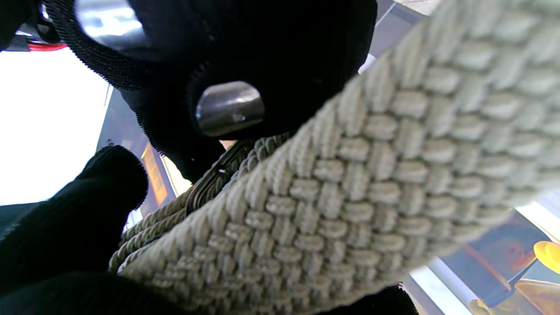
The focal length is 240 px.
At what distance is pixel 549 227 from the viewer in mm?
261

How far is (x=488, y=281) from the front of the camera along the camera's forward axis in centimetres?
28.3

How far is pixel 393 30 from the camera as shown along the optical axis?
387mm

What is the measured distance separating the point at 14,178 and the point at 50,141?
302 mm

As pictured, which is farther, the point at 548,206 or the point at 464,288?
the point at 464,288

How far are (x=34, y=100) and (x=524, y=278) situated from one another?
4.840 ft

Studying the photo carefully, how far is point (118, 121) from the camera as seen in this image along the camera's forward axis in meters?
1.019

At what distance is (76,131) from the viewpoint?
1108mm

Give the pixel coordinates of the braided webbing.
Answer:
(350, 183)

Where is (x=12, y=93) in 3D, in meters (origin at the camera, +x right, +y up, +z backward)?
(-1.003, 0.276, -0.896)

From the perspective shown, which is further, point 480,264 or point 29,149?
point 29,149

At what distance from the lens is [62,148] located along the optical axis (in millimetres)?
1146

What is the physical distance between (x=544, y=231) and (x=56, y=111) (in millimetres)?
1478

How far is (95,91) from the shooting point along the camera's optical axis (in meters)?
1.010

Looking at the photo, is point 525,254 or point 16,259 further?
point 525,254

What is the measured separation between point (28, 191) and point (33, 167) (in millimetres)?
196

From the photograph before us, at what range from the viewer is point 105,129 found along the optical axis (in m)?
1.100

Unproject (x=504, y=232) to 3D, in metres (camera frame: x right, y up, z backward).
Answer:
(0.275, -0.080, -0.281)
